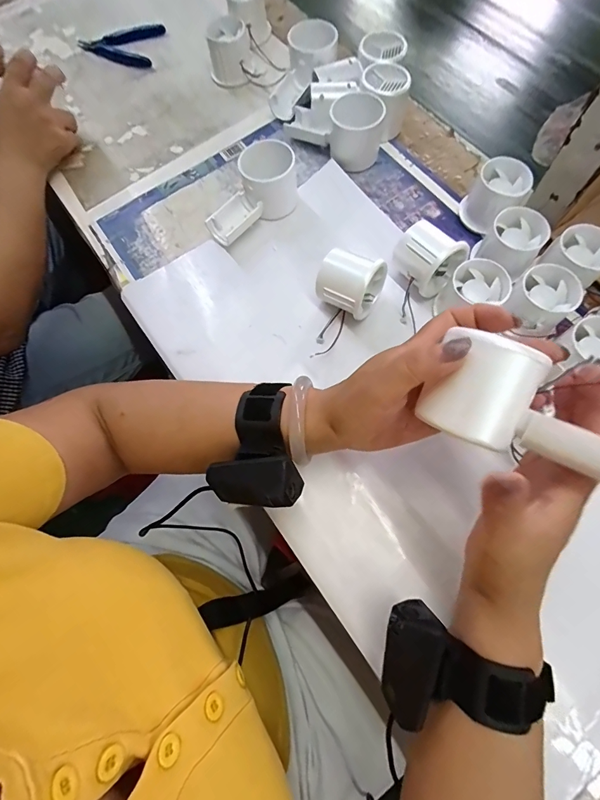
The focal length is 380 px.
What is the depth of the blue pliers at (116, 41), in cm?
54.1
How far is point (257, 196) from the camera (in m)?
0.379
